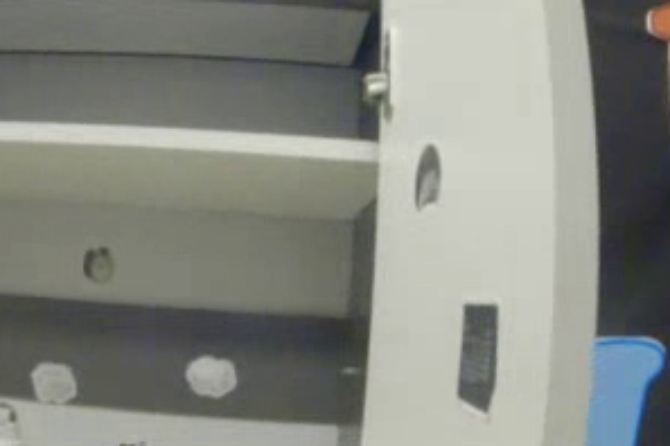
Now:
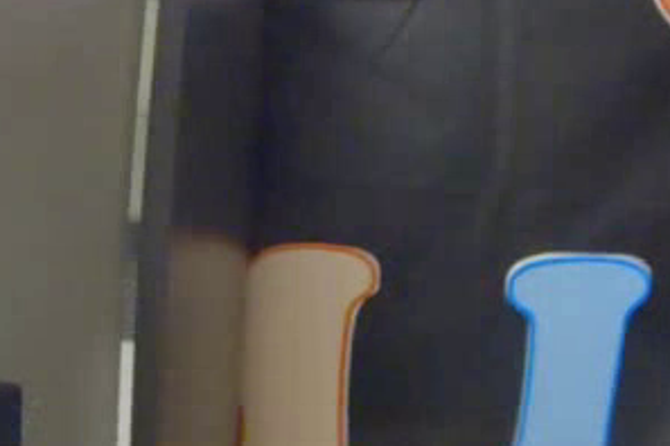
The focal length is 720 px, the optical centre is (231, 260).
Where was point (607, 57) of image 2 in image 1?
[636, 171]
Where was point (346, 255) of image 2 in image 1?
hidden
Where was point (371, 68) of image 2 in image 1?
hidden
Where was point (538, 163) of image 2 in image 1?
hidden
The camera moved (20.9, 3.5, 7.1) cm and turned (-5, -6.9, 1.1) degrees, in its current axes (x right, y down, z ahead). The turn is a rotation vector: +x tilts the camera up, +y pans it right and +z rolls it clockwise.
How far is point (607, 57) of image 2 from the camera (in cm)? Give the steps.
Same point in image 1: (636, 171)
Lens distortion: too large to triangulate
Depth by eye ≈ 65.2 cm
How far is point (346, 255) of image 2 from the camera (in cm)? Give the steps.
Same point in image 1: hidden, so can't triangulate
Depth by eye ≈ 68.5 cm
